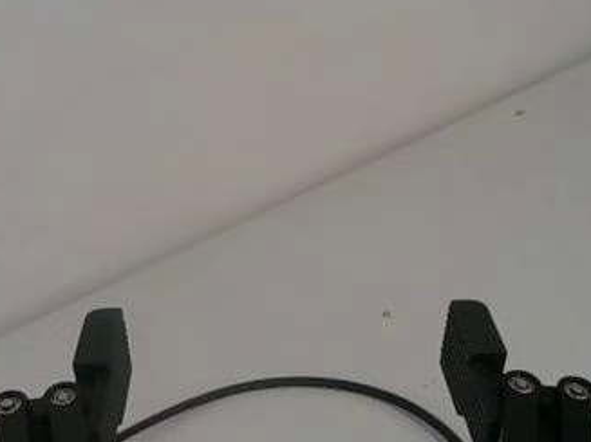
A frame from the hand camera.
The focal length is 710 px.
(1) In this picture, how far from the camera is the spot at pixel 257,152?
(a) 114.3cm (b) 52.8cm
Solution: b
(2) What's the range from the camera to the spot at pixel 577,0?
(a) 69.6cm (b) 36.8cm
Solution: a
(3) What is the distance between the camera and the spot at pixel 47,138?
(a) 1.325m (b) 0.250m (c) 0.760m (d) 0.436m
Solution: d
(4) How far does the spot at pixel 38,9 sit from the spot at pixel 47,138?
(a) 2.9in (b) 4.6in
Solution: a
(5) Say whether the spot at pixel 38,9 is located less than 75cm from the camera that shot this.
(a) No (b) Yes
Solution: b
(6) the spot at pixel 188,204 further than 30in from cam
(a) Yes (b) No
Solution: b
